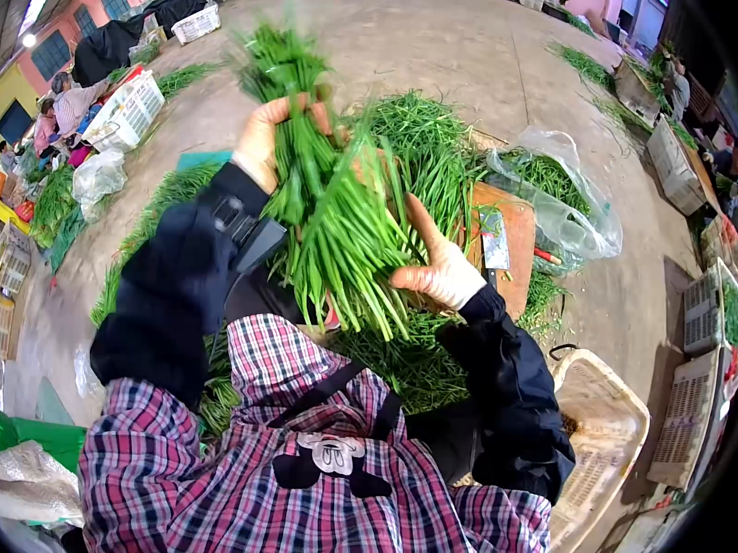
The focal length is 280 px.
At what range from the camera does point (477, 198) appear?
70.5 cm

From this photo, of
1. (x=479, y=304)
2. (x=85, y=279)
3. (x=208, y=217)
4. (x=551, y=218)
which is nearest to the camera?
(x=208, y=217)

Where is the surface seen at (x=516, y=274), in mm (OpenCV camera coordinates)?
(365, -1, 630)

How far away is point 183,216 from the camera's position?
22.2 cm

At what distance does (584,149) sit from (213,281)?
1919 mm

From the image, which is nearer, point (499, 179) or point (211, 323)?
point (211, 323)

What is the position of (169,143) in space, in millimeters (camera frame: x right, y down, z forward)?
(-1226, -821, 1290)

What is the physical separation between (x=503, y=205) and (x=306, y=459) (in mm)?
732

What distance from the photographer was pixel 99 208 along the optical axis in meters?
1.041

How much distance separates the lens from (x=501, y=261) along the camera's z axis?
626 mm

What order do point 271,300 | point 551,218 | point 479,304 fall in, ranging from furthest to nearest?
point 551,218, point 271,300, point 479,304

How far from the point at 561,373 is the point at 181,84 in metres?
2.709

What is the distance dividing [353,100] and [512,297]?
125.2 cm

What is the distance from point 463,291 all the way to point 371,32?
2409 mm

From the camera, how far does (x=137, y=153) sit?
1216mm

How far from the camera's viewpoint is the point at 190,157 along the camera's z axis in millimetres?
1111

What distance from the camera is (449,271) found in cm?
30.8

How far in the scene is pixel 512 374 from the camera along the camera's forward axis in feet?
0.860

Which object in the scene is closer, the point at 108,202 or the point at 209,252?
the point at 209,252

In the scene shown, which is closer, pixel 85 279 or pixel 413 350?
pixel 413 350

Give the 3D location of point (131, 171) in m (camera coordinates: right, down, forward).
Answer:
(-1.412, -0.618, 1.166)

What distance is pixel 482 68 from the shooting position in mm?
1467

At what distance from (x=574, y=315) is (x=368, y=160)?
0.919 meters
